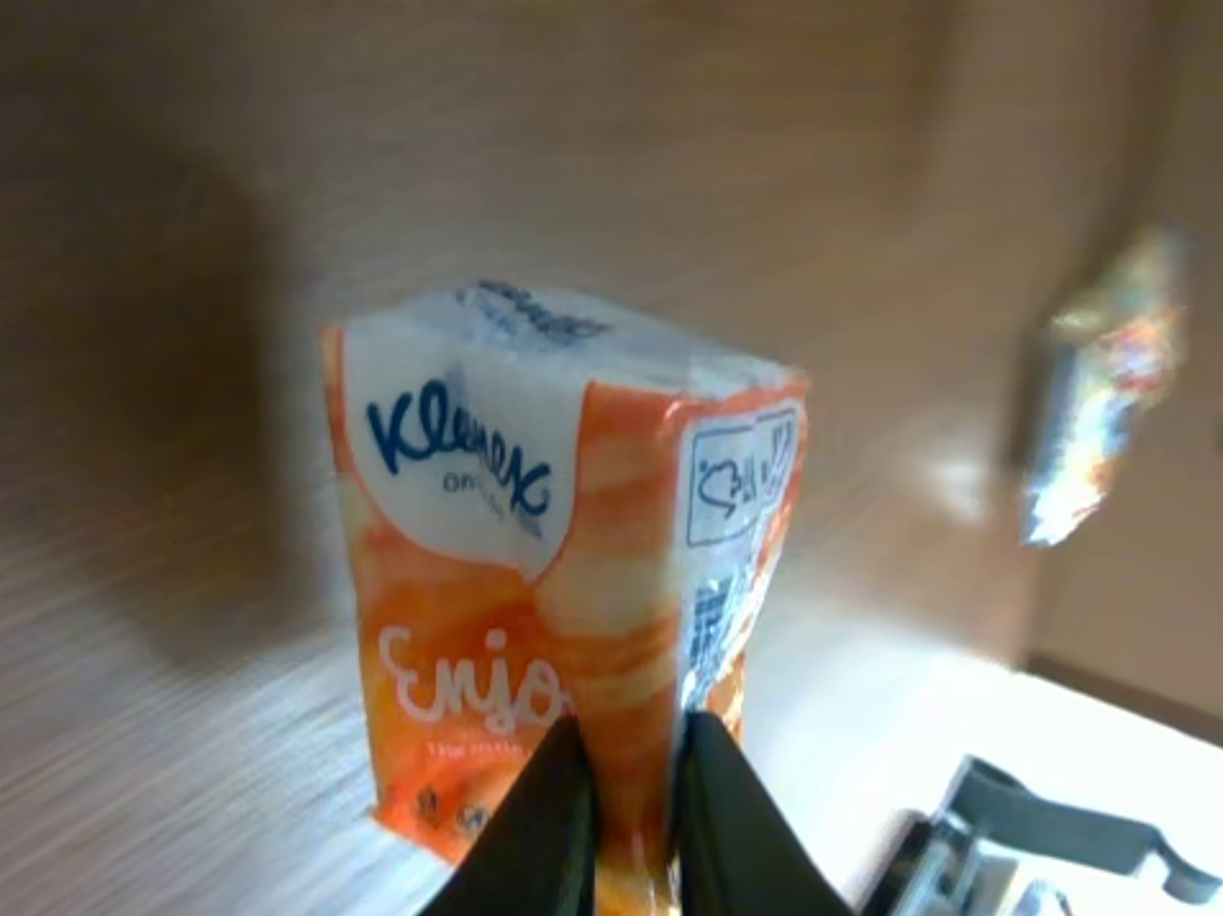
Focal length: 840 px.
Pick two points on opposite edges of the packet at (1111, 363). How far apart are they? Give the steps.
True span ≈ 17.1 cm
Edges: (1094, 509), (1126, 249)
Span in the image = √((1126 − 1094)² + (509 − 249)²) = 262 px
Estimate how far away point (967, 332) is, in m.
0.373
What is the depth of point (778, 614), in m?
0.278
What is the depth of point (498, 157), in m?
0.136
